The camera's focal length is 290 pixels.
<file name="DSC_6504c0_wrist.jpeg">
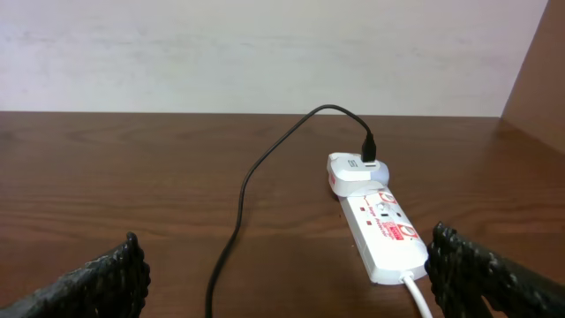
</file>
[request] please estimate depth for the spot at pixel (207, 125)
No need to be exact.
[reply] It's roughly 22 in from the lens.
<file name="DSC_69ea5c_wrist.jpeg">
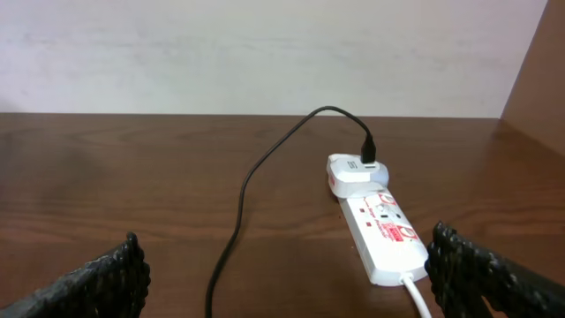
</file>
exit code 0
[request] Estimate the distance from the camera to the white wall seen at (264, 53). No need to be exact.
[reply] It's about 22 in away.
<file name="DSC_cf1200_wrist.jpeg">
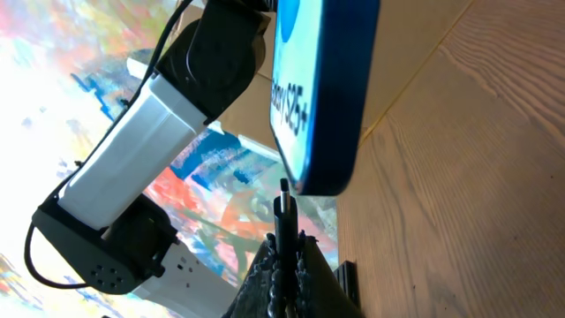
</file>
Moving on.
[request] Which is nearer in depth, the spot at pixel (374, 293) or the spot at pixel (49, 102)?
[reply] It's the spot at pixel (374, 293).
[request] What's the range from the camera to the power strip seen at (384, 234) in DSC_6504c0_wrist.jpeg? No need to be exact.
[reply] It's roughly 12 in from the lens.
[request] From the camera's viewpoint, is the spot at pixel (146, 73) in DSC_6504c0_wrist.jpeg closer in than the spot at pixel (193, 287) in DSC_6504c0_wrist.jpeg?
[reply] no
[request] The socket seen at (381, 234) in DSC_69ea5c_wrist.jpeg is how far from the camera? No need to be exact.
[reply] That's 12 in.
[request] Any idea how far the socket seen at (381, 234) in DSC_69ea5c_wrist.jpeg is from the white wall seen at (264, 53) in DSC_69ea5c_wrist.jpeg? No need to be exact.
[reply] Somewhere around 16 in.
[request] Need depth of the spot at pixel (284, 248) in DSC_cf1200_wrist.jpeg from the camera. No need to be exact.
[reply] Estimated at 3 in.
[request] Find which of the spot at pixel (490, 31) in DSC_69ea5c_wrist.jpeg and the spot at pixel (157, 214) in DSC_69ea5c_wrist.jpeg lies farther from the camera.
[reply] The spot at pixel (490, 31) in DSC_69ea5c_wrist.jpeg, I'd say.
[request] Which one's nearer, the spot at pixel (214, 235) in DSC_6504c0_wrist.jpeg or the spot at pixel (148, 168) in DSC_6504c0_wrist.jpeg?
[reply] The spot at pixel (214, 235) in DSC_6504c0_wrist.jpeg is nearer.
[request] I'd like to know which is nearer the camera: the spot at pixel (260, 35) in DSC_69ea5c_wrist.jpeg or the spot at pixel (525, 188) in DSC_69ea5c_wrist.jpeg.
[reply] The spot at pixel (525, 188) in DSC_69ea5c_wrist.jpeg is nearer.
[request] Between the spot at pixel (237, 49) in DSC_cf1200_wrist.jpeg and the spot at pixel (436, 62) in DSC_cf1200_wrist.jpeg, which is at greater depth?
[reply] The more distant is the spot at pixel (436, 62) in DSC_cf1200_wrist.jpeg.
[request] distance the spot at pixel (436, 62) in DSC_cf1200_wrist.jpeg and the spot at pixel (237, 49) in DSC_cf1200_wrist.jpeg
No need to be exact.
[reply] Roughly 24 in.
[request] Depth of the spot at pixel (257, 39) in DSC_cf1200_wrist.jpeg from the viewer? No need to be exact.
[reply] 8 in from the camera.
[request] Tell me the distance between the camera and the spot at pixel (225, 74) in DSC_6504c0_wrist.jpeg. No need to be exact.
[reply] Maybe 22 in.
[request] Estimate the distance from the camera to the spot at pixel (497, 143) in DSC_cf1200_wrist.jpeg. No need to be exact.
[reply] 15 in, roughly.
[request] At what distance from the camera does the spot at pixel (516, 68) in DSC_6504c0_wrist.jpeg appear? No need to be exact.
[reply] It's roughly 24 in from the lens.
